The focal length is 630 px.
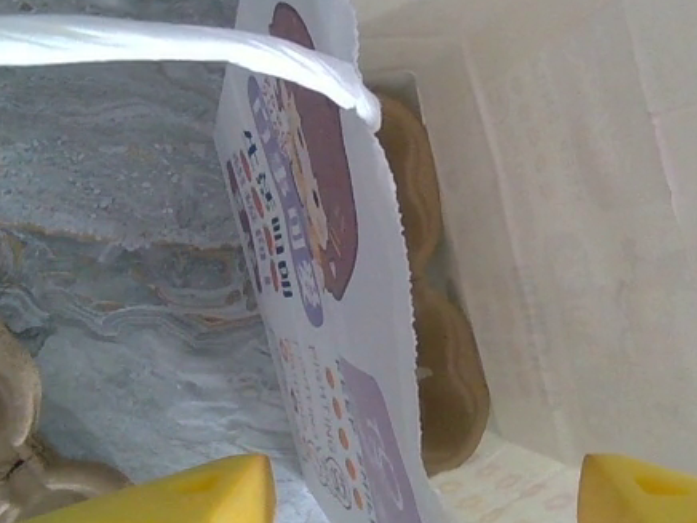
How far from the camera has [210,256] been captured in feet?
1.202

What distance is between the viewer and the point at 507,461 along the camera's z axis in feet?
1.088

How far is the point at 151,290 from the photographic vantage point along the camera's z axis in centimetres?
35.7

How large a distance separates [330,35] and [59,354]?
0.289 meters

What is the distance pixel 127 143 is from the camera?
0.359 m

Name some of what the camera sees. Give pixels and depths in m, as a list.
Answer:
- brown pulp carrier (434, 352): 0.367 m

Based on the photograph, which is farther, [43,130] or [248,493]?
[43,130]

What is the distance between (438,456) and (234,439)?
11.6cm

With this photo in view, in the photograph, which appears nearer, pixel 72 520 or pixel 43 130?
pixel 72 520

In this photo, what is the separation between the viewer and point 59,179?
1.145 ft

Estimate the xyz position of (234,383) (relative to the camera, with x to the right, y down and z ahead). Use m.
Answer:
(-0.064, 0.069, 0.366)

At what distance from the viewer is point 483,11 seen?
0.249 metres

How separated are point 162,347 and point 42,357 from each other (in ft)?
0.191

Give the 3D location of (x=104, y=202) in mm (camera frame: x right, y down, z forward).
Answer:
(-131, -32, 354)

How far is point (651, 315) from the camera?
0.231 meters

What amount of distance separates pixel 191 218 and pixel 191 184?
0.019m

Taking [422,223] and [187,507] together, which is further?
[422,223]

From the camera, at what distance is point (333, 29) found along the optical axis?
109mm
